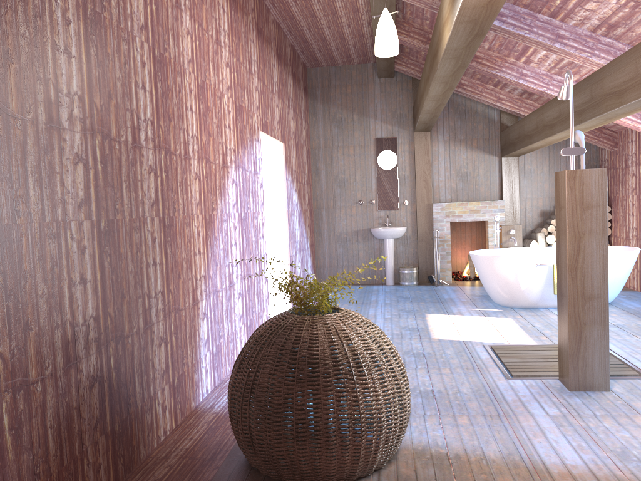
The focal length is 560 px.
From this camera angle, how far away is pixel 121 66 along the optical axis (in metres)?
2.88

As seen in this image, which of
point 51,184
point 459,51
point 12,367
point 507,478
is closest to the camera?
point 12,367

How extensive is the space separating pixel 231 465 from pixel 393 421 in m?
0.88

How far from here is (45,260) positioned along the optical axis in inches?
86.6

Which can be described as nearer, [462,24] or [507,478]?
[507,478]

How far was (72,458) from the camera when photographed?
2.33 metres

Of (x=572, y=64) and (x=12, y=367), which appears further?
(x=572, y=64)

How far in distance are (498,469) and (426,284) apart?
20.7 ft

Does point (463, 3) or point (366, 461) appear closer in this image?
point (366, 461)

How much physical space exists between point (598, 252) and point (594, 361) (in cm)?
73

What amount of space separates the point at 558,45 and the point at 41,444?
5.19 meters

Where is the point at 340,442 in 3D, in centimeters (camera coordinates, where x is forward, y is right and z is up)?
(252, 9, -92)

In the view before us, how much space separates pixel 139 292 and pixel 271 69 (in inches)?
166

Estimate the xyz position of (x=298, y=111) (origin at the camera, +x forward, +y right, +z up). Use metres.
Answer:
(8.23, -0.33, 1.91)

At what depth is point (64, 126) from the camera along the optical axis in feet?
7.76

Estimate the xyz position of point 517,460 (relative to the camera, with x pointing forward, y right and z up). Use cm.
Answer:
(277, 99, -110)

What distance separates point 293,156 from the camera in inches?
305

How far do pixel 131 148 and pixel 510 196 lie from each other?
7163 mm

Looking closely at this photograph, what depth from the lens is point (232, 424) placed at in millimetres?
2801

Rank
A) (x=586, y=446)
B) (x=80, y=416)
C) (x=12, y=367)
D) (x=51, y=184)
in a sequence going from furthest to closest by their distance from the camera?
(x=586, y=446) > (x=80, y=416) > (x=51, y=184) > (x=12, y=367)

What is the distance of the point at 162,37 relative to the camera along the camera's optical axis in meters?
3.42

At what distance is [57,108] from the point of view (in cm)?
232

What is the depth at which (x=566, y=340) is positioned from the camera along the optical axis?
374 cm
